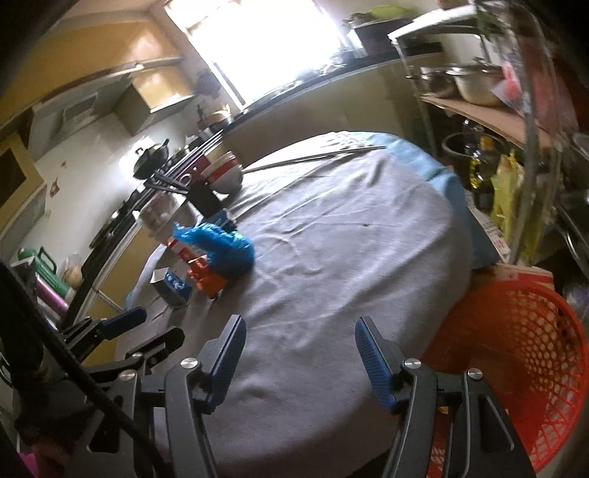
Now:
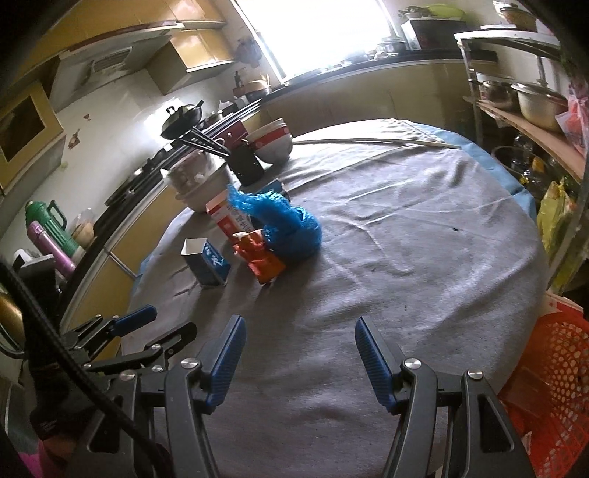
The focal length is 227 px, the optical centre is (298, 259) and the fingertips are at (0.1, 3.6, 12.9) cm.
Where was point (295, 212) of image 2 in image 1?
[226, 236]
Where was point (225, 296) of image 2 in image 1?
[188, 313]
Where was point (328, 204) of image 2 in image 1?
[264, 225]
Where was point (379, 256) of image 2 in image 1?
[295, 261]
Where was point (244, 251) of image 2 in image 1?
[196, 274]
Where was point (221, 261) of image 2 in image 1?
[182, 284]
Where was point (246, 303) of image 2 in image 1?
[202, 316]
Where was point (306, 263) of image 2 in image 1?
[244, 276]
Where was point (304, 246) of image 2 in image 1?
[238, 262]
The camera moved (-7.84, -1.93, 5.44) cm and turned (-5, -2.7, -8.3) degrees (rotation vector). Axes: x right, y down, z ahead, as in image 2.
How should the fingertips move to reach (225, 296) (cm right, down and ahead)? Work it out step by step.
Same point in image 1: (188, 313)
Lens distortion: too large to triangulate
Depth ≈ 31.3 cm
Right of the camera ≈ -10.5 cm
Down from the camera ≈ 5.4 cm
Offset = (right, down, depth) - fingertips = (-10.5, 5.4, 31.3) - (0.1, 3.6, 12.9) = (-10.6, 1.8, 18.4) cm
Between the fingers? no
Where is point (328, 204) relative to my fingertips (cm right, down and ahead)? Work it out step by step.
Same point in image 1: (264, 225)
Lens distortion: small
With the camera's turn undone = (264, 225) rotated by (5, 2.7, 8.3) degrees = (281, 201)
Shift in x = 281 - 328 = -47 px
Pixels from centre = 281 - 298 = -17 px
Depth = (focal length · move right - pixels from centre · move ahead) / shift = (227 · (-7.84) - (-17) · 5.44) / (-47) = (-1779.68 - (-92.48)) / (-47) = -1687.2 / (-47) = 35.9 cm
Right of the camera ≈ 4.9 cm
Down from the camera ≈ -8.9 cm
Offset = (right, down, depth) - fingertips = (4.9, -8.9, 35.9) - (0.1, 3.6, 12.9) = (4.8, -12.5, 23.0) cm
Between the fingers? no
